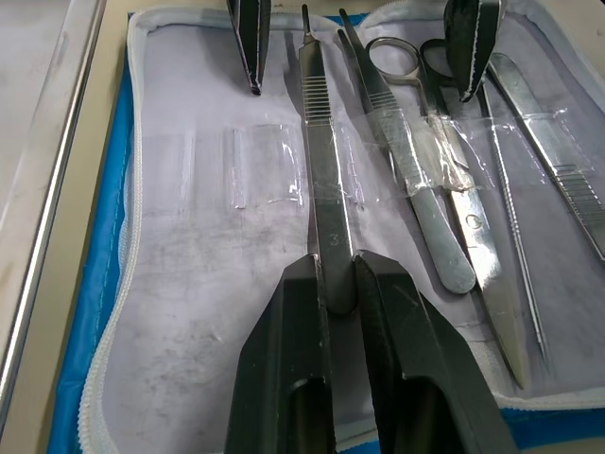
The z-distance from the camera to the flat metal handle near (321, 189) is 0.118 meters.
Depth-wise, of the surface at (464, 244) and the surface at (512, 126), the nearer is the surface at (464, 244).
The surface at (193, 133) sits 0.129 meters from the camera.
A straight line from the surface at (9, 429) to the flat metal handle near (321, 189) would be 0.103 meters long.
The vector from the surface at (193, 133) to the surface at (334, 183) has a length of 0.052 meters.
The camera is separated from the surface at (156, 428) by 0.085 meters.
